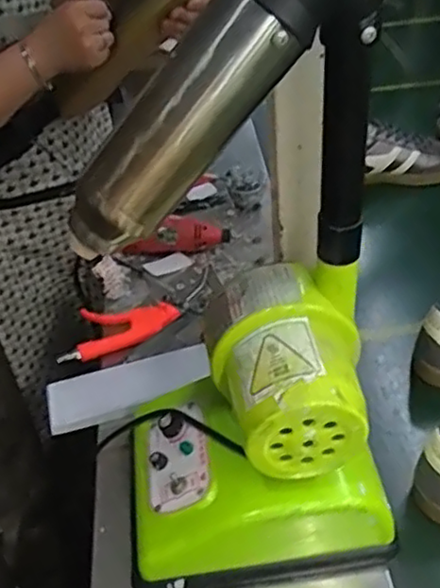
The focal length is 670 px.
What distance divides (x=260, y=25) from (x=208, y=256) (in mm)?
570

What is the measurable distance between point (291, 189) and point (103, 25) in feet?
1.20

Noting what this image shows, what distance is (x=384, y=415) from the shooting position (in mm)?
758

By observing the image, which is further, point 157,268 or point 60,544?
point 60,544

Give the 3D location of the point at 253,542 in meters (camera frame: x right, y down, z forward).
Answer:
(0.029, 0.210, 0.570)

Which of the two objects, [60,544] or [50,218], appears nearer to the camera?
[50,218]

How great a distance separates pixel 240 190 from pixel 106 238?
0.60 meters

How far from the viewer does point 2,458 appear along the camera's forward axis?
996 mm

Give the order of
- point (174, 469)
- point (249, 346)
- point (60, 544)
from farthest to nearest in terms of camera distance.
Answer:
point (60, 544) > point (174, 469) > point (249, 346)

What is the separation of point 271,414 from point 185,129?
212mm

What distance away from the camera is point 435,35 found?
162.9 centimetres

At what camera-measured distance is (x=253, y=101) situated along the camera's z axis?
0.41 metres

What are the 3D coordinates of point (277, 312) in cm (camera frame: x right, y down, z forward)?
(4.6, 1.5, 53.3)

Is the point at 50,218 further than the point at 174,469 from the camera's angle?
Yes

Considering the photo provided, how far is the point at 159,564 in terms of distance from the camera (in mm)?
570

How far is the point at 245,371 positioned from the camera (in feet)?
1.73

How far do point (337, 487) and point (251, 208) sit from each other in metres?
0.54

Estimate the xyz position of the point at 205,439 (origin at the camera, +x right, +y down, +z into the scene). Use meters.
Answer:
(-0.013, 0.132, 0.610)

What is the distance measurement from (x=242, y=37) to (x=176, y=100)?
0.05 meters

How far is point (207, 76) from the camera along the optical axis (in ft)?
1.31

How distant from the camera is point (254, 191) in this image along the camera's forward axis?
3.296 feet

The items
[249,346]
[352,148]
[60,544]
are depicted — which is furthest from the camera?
[60,544]

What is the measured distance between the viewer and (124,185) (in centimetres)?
42.6
